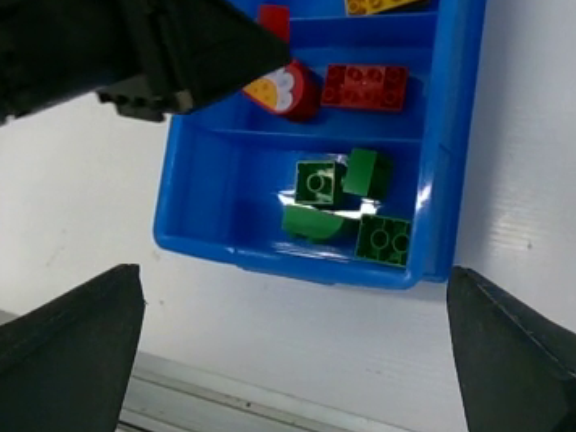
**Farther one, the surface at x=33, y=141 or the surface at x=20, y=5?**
the surface at x=33, y=141

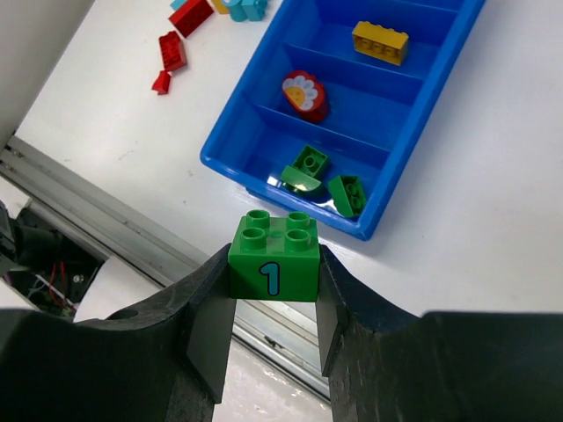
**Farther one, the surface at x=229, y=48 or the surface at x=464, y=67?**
the surface at x=229, y=48

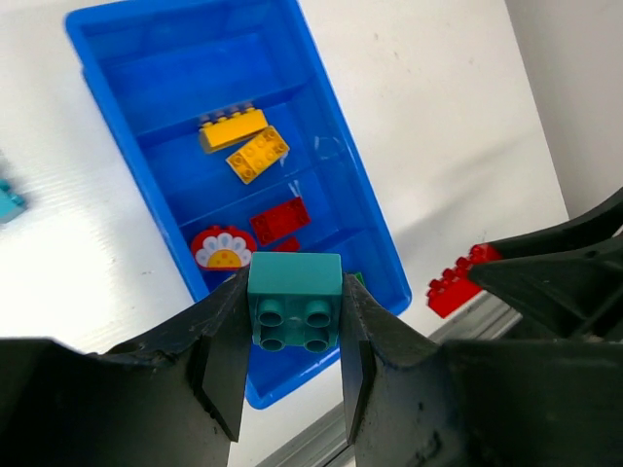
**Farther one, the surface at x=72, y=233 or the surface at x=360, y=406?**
the surface at x=72, y=233

